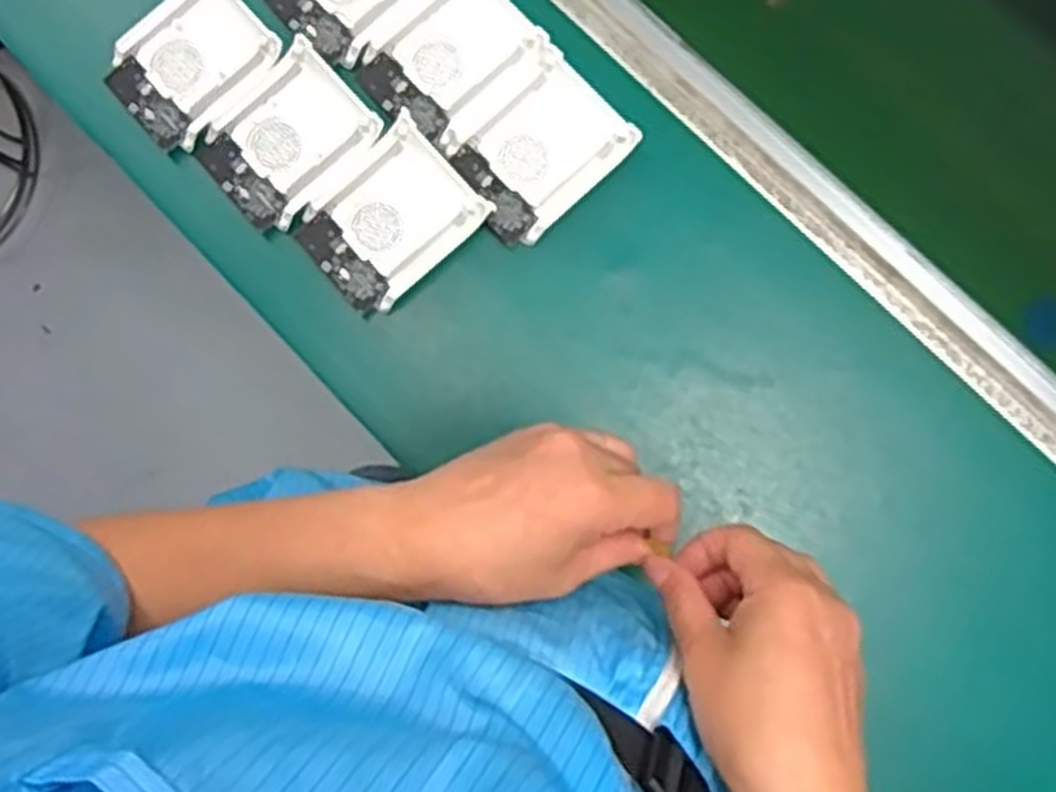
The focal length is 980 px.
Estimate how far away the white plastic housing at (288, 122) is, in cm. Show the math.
Edges: (226, 195), (343, 80)
Actual size: about 11.3 cm
Apparent size = sqrt((343 - 226)^2 + (195 - 80)^2) = 164 px
Depth = focal length * actual size / apparent size = 980 * 11.3 / 164 = 67.5 cm
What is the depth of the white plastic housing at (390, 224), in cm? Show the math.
Edges: (322, 273), (446, 160)
Actual size: about 11.2 cm
Apparent size = sqrt((446 - 322)^2 + (273 - 160)^2) = 168 px
Depth = focal length * actual size / apparent size = 980 * 11.2 / 168 = 65.3 cm
